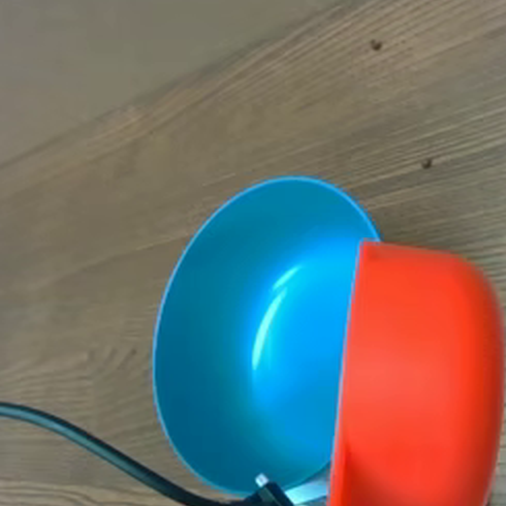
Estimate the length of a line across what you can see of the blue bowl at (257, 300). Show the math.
Actual size ≈ 16.6 cm
Edges: (223, 488), (288, 179)
Size in the image = √((288 − 223)² + (488 − 179)²) = 316 px
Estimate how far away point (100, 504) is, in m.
0.558
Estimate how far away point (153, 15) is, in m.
0.542
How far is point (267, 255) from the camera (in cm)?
40.9
